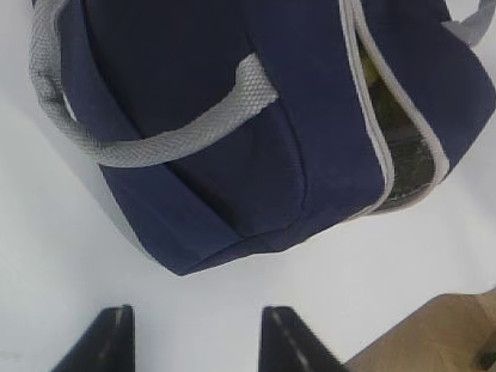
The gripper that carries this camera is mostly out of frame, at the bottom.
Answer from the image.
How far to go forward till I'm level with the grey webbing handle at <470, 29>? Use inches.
9.6 in
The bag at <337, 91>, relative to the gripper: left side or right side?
right
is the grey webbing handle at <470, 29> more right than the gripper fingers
yes
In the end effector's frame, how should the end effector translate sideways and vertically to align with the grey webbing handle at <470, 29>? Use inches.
right: 6.0 in, up: 1.7 in
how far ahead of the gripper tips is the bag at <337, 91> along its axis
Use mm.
142 mm
